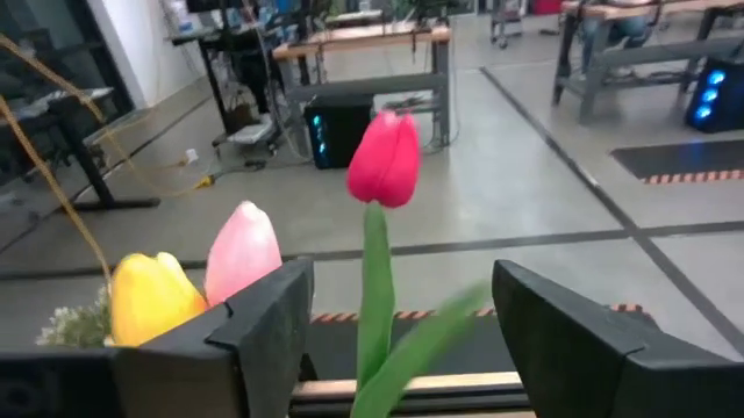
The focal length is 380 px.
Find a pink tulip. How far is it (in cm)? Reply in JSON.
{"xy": [244, 259], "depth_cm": 15.1}
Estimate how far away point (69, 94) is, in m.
2.143
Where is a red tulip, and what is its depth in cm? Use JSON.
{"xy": [384, 167], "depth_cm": 15.0}
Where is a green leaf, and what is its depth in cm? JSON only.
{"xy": [378, 292], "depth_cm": 15.4}
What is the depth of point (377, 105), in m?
3.307
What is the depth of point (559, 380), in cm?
7.5
